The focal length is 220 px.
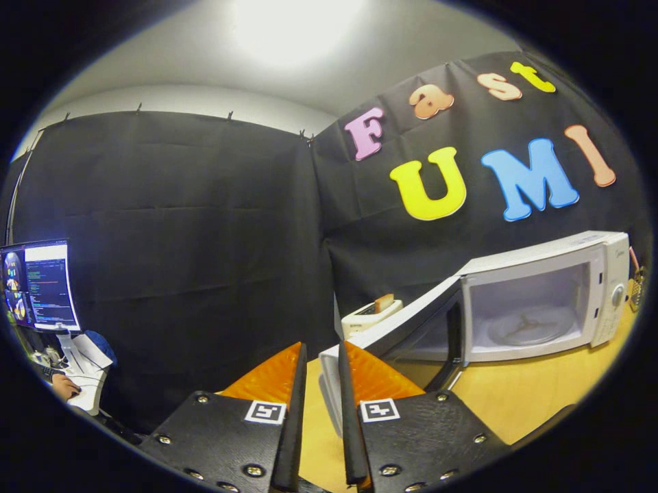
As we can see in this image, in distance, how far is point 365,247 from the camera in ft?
3.520

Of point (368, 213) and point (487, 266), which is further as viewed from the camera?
point (368, 213)

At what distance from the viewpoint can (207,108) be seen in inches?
48.59

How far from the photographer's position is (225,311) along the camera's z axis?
2.590 ft

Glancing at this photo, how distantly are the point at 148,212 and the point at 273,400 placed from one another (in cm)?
93.0

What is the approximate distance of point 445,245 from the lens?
2.611 feet

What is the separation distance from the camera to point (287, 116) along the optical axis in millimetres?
1737

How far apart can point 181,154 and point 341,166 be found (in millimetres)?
830

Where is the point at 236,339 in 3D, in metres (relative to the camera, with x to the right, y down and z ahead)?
(-0.377, 0.433, 0.781)

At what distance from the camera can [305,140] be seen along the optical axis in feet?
4.221

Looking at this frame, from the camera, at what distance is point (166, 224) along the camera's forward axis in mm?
706

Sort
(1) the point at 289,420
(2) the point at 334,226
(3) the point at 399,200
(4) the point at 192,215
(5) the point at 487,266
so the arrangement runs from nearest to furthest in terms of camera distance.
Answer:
1. (1) the point at 289,420
2. (5) the point at 487,266
3. (4) the point at 192,215
4. (3) the point at 399,200
5. (2) the point at 334,226

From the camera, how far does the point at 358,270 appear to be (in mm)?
1096

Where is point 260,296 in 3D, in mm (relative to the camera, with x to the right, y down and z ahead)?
(-288, 240, 897)

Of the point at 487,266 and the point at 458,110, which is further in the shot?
the point at 458,110

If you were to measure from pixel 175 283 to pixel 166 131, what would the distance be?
2.750ft

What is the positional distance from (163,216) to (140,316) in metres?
0.452

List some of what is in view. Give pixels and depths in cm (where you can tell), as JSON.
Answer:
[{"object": "microwave door", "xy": [389, 335]}, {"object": "white microwave", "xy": [571, 274]}, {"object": "wooden table", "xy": [516, 397]}, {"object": "toaster", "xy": [369, 315], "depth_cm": 55.5}]
